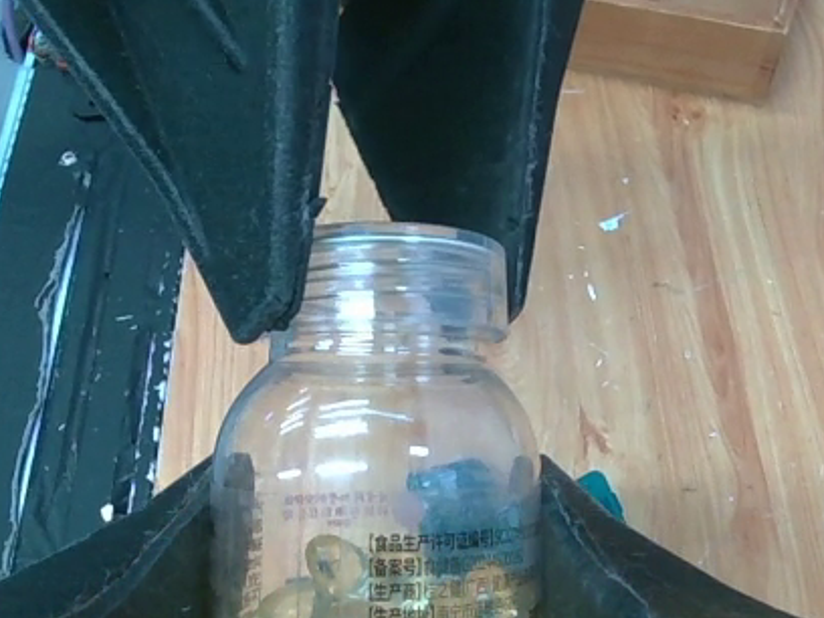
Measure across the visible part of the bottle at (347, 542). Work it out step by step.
Physical size ~ 4.5 cm
Edge pixels: (215, 542), (538, 542)
Size in pixels = 538 - 215 = 323 px
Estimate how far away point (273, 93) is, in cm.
9.7
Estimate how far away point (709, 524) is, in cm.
32.6
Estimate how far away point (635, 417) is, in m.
0.351
